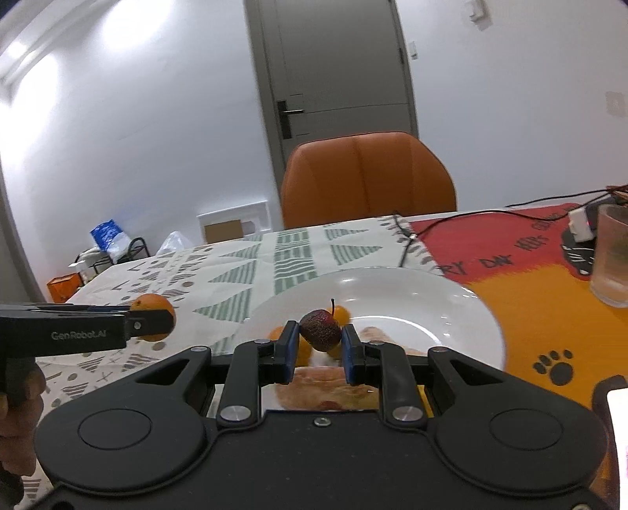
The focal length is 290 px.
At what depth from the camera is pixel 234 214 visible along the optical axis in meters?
1.719

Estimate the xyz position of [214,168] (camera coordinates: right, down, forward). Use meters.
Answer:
(-0.654, -0.542, 1.630)

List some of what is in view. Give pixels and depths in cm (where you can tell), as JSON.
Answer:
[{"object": "stem", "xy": [333, 306]}, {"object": "white plate", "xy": [451, 306], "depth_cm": 23.2}]

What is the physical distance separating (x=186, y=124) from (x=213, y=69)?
0.372m

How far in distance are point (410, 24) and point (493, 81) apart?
2.640 ft

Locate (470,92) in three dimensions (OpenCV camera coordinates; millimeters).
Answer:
(585, -656, 913)

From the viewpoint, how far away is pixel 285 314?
0.267m

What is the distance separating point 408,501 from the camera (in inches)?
1.29

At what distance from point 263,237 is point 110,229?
5.729ft

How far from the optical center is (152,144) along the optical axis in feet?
5.025

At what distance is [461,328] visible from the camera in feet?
0.697

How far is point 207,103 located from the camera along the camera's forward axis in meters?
1.463

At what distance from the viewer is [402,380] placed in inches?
2.82

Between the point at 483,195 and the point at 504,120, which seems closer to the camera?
the point at 504,120

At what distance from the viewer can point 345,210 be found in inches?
30.77

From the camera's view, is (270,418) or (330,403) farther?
(330,403)

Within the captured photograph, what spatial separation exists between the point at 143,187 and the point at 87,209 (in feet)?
1.919

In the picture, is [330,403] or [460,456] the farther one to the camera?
[330,403]
